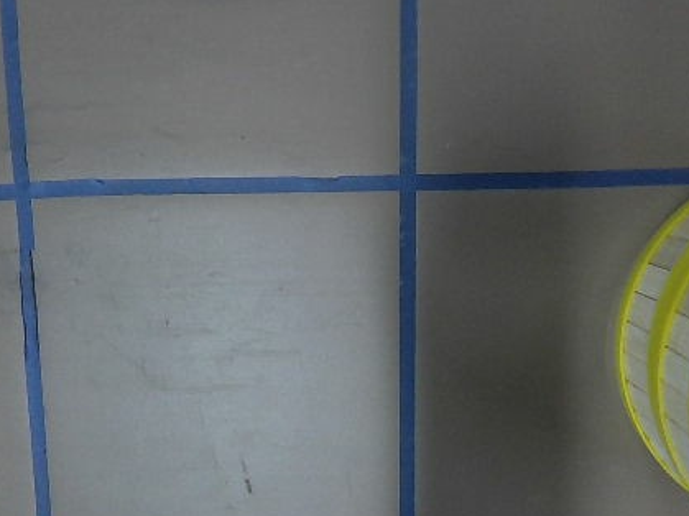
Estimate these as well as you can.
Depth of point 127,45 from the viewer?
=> 0.457 metres.
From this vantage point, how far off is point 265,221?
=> 0.467 metres.
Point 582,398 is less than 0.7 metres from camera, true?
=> Yep.
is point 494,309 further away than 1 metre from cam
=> Nope.
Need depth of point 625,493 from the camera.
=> 0.480 metres.
